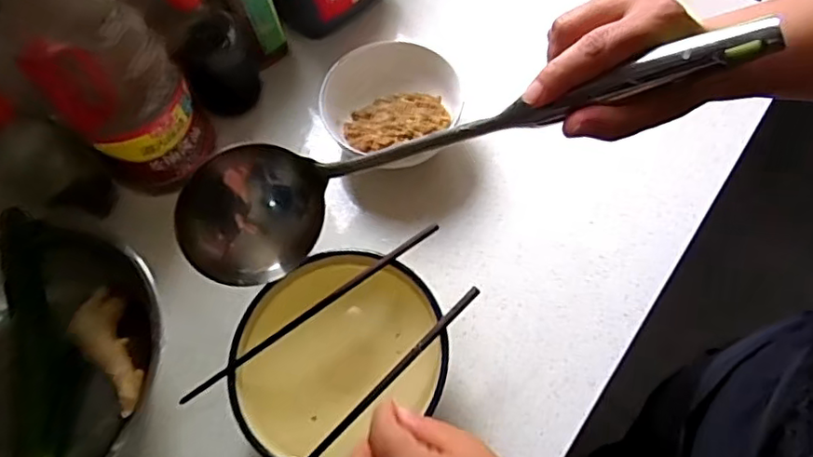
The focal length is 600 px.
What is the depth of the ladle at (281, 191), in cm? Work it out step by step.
Opposite edges: (205, 277), (773, 16)
Actual size: about 35.6 cm
Size in the image = sqrt((773 - 205)^2 + (277 - 16)^2) = 625 px
Depth = focal length * actual size / size in the image = 600 * 35.6 / 625 = 34.2 cm
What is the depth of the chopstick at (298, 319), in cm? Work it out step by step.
Opposite edges: (178, 403), (436, 225)
Actual size: about 26.7 cm
Size in the image = sqrt((436 - 178)^2 + (403 - 225)^2) = 313 px
Depth = focal length * actual size / size in the image = 600 * 26.7 / 313 = 51.2 cm
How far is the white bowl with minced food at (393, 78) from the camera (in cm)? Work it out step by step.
Opposite edges: (318, 104), (463, 104)
Actual size: about 16.3 cm
Size in the image = 463 - 318 = 145 px
Depth = focal length * actual size / size in the image = 600 * 16.3 / 145 = 67.4 cm
